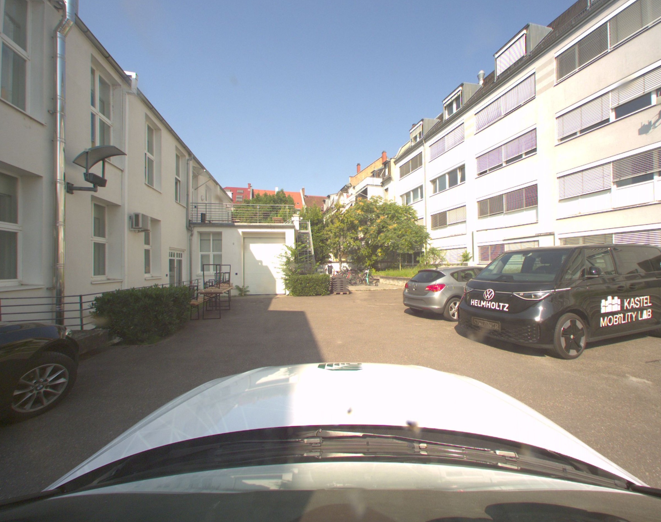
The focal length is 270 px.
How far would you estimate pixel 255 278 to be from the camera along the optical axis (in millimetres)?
16041

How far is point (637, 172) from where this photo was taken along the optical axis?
11.1m

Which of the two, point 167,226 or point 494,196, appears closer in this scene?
point 167,226

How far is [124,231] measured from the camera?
899cm

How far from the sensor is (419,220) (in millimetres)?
25273

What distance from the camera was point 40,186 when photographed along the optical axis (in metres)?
6.17

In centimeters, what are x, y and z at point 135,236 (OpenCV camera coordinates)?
(-695, -85, 976)

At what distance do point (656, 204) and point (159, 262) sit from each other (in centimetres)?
2002

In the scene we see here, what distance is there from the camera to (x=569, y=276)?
4492 mm

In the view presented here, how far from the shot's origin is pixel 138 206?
9.99m

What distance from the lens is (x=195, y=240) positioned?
14.9 m

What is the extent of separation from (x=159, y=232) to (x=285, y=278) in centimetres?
692

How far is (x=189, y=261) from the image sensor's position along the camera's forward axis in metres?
14.9

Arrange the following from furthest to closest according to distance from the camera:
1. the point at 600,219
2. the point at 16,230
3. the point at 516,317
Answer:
the point at 600,219, the point at 16,230, the point at 516,317

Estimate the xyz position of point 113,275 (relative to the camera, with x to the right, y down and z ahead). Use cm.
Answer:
(-700, 47, 886)

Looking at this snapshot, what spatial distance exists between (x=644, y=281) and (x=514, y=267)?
94.7 inches

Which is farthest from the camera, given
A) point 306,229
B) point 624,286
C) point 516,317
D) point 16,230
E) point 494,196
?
point 306,229

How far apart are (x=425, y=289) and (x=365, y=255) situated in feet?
56.2

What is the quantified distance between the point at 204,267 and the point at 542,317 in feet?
51.3

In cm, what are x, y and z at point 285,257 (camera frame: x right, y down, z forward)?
(-271, -22, 1633)

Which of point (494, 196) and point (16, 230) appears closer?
point (16, 230)

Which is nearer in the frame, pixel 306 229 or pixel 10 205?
pixel 10 205

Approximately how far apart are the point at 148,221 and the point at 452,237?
1954cm
